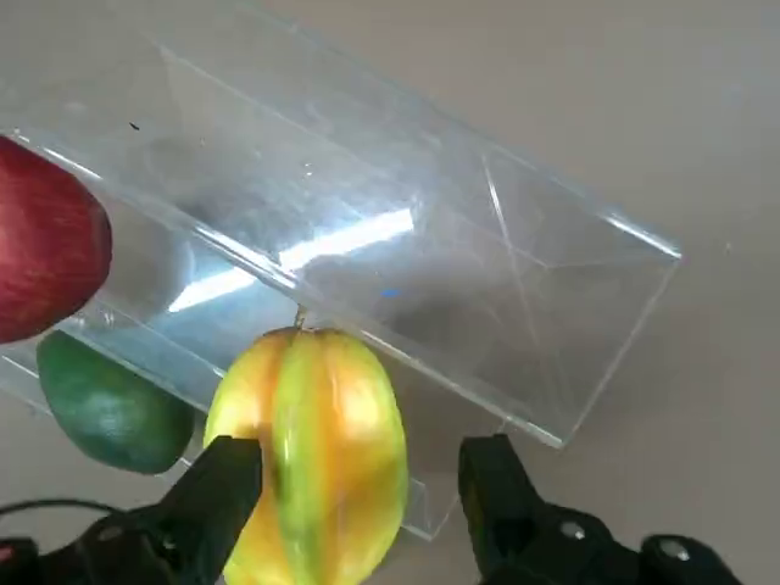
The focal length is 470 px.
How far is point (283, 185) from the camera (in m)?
0.303
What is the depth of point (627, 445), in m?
0.307
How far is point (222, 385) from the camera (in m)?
0.172
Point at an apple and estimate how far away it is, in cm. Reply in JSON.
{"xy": [55, 228], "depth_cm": 16.5}
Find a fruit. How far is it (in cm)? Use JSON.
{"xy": [126, 423], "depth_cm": 22.9}
